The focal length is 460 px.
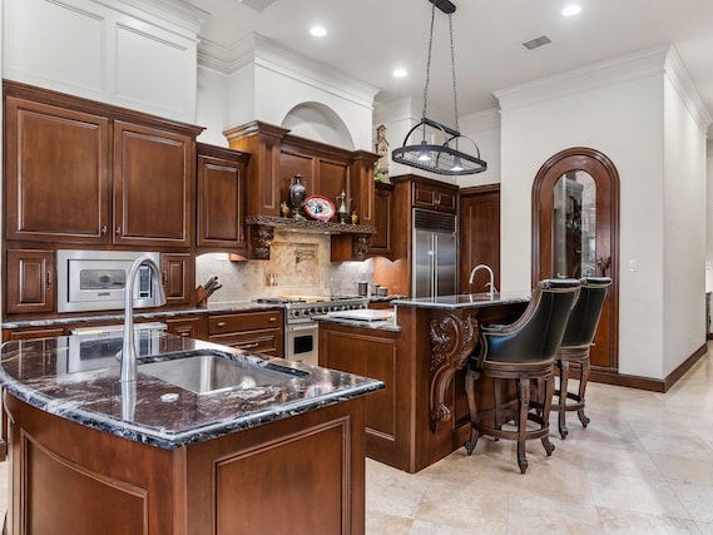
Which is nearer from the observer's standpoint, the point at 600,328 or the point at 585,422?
the point at 585,422

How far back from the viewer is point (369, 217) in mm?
5494

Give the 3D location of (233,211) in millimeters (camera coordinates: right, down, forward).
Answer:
(-1177, -542, 4477)

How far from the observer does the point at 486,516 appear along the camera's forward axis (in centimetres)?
232

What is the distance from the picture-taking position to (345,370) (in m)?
3.16

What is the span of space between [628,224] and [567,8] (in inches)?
88.7

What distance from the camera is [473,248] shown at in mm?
6455

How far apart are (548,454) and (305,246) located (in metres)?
3.39

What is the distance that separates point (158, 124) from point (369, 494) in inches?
125

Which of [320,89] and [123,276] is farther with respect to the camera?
[320,89]

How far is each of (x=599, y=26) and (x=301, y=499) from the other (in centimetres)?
471

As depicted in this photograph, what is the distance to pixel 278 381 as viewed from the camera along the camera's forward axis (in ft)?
4.95

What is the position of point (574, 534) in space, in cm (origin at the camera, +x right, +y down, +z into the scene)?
(103, 126, 215)

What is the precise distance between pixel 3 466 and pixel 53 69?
268 cm

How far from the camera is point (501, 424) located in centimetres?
352

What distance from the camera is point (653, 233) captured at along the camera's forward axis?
460cm

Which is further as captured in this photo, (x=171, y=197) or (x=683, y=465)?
(x=171, y=197)

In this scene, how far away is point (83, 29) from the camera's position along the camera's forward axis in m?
3.48

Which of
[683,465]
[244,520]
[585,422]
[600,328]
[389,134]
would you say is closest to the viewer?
[244,520]

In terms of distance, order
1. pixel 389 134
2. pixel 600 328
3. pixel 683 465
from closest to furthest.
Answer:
pixel 683 465
pixel 600 328
pixel 389 134

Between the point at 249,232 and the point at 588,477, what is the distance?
11.4 ft

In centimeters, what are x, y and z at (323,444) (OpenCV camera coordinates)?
(-9, 50, 131)

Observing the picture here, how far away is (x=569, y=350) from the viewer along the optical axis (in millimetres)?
3356
